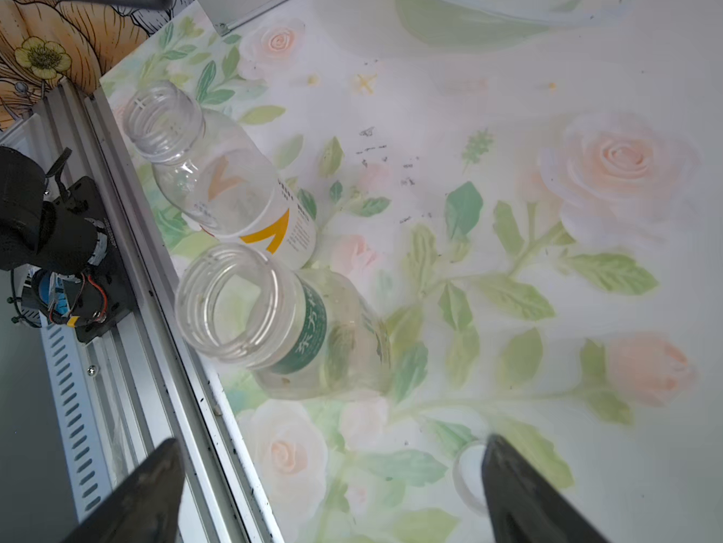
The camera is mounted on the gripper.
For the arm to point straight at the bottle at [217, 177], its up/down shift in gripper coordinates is 0.024 m up.
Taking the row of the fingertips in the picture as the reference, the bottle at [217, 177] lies above it.
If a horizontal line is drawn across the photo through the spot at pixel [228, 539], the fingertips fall above it.
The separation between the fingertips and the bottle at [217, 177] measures 0.167 m.
